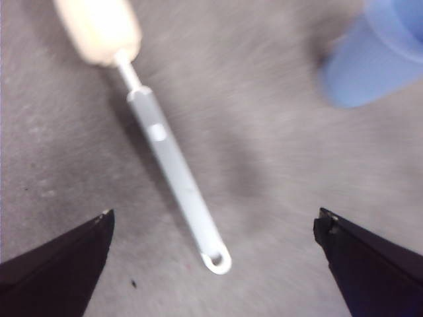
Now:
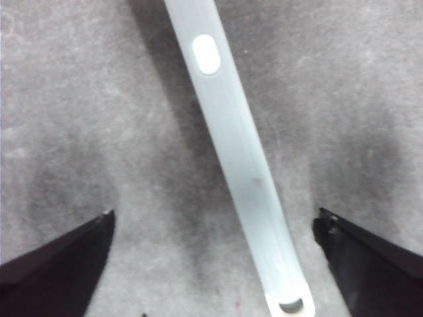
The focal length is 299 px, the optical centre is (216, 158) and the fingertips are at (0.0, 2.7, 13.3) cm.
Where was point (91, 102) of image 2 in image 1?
[94, 161]
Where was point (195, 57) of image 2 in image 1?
[153, 134]
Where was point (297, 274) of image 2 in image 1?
[216, 235]
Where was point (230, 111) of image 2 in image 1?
[173, 158]
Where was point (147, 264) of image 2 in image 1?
[133, 250]
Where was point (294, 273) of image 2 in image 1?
[215, 235]
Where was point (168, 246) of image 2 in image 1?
[145, 237]
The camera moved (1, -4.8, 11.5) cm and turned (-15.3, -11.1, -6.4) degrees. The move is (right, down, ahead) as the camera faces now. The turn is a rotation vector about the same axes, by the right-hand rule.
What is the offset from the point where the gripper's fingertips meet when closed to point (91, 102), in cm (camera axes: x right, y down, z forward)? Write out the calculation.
In image 1: (94, 161)
Lens distortion: small
With the camera's turn undone = (94, 161) rotated by (15.3, 11.1, 6.4) degrees = (159, 71)
Disparity in x = 159 - 91 = 68 px
Pixels from centre = 159 - 216 = -57 px
Depth = (focal length · move right - pixels from centre · move ahead) / disparity = (299 · 1 - (-57) · 11.5) / 68 = (299 - (-655.5)) / 68 = 954.5 / 68 = 14.0 cm
Right of the camera = (x - centre x) · depth / focal length = (91 - 216) · 14.0 / 299 = -5.9 cm
Down from the camera = (y - centre y) · depth / focal length = (102 - 158) · 14.0 / 299 = -2.6 cm
From the fingertips = (right, down, depth) - fingertips = (-5.9, -2.6, 14.0) - (0.0, 2.7, 13.3) = (-5.9, -5.3, 0.7) cm
Between the fingers? no
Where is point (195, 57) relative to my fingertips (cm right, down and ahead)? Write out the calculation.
In image 1: (153, 134)
Lens distortion: small
With the camera's turn undone = (153, 134) rotated by (15.3, 11.1, 6.4) degrees = (218, 47)
Disparity in x = 218 - 195 = 23 px
Pixels from centre = 218 - 216 = 2 px
Depth = (focal length · move right - pixels from centre · move ahead) / disparity = (299 · 1 - 2 · 11.5) / 23 = (299 - 23) / 23 = 276 / 23 = 12.0 cm
Right of the camera = (x - centre x) · depth / focal length = (195 - 216) · 12.0 / 299 = -0.8 cm
Down from the camera = (y - centre y) · depth / focal length = (57 - 158) · 12.0 / 299 = -4.1 cm
From the fingertips = (right, down, depth) - fingertips = (-0.8, -4.1, 12.0) - (0.0, 2.7, 13.3) = (-0.8, -6.8, -1.3) cm
Between the fingers? no
